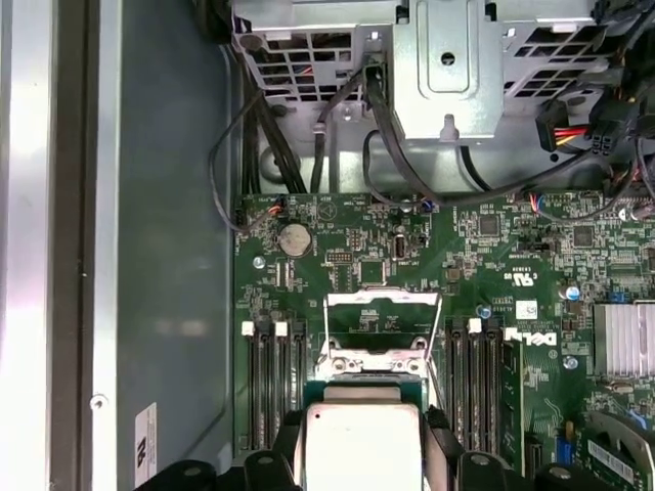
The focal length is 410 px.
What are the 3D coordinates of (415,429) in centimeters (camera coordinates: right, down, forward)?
(3.2, 6.4, 14.6)

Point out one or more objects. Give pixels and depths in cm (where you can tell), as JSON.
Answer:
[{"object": "cpu cover", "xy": [382, 299]}, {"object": "finned heatsink", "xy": [627, 343], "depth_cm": 23.6}, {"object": "metal drive cage", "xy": [449, 62], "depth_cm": 18.0}]

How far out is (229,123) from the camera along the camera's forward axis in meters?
0.258

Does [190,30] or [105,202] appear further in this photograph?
[190,30]

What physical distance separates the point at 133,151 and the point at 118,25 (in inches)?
1.67

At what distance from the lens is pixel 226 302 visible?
10.03 inches

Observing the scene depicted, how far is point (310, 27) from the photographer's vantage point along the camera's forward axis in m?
0.185

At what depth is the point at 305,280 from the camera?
260 millimetres

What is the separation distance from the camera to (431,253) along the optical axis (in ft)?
0.842

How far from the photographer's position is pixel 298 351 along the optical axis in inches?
10.08

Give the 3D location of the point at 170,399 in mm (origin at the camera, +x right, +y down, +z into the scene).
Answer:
(-67, 64, 174)

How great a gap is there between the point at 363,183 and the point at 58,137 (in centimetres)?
19.0

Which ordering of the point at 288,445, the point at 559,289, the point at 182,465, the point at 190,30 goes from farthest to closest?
the point at 559,289, the point at 190,30, the point at 288,445, the point at 182,465

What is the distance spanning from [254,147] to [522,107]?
0.183m

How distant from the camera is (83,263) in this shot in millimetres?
114

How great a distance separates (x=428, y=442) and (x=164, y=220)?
135 millimetres

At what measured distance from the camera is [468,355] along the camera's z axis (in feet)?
0.817
